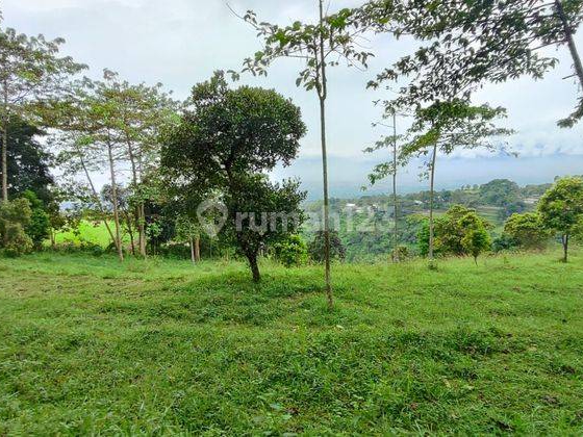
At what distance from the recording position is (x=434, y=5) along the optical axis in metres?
5.45

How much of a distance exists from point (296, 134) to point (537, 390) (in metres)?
7.87

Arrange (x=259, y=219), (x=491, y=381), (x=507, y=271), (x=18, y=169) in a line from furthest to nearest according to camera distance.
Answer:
1. (x=18, y=169)
2. (x=507, y=271)
3. (x=259, y=219)
4. (x=491, y=381)

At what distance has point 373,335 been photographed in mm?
5827

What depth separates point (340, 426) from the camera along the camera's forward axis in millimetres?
3573

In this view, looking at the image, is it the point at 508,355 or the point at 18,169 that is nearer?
the point at 508,355

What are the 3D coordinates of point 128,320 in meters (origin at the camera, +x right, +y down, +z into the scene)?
(-3.84, 2.42, 7.38)

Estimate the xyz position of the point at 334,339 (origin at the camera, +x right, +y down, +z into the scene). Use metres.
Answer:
(0.80, 2.23, 5.70)

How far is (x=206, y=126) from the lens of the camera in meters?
8.69

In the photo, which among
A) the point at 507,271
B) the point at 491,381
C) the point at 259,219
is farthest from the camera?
the point at 507,271

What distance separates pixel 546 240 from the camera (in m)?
24.4

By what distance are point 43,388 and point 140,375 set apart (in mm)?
1228

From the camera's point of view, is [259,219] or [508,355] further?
[259,219]

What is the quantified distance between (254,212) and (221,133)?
2429 millimetres

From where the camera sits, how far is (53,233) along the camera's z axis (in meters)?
22.3

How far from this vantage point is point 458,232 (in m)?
19.7

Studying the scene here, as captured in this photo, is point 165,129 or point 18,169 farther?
point 18,169

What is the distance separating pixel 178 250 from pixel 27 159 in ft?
40.5

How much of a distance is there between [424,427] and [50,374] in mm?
5477

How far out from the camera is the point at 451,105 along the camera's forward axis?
6289 millimetres

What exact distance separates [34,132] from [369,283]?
25.9 m

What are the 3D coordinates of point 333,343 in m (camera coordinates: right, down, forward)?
(0.76, 2.26, 5.58)

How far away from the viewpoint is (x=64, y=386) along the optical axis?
4517 mm
